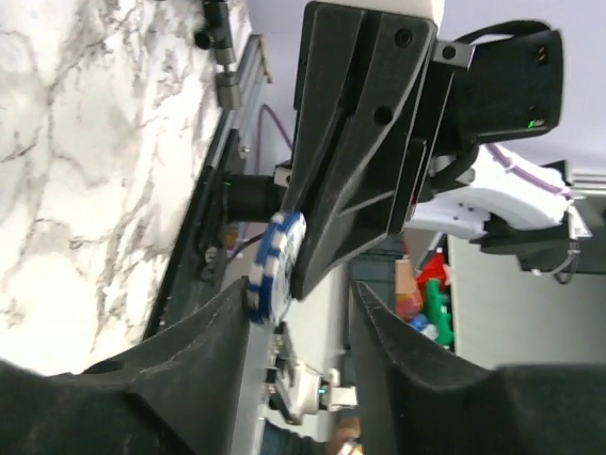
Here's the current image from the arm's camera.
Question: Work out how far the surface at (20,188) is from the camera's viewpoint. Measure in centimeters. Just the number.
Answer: 23.1

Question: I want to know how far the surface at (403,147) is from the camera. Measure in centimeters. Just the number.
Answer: 19.0

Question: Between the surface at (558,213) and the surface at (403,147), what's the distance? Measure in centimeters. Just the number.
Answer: 32.5

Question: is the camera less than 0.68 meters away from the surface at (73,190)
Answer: yes

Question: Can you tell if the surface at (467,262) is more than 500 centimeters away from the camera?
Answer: no

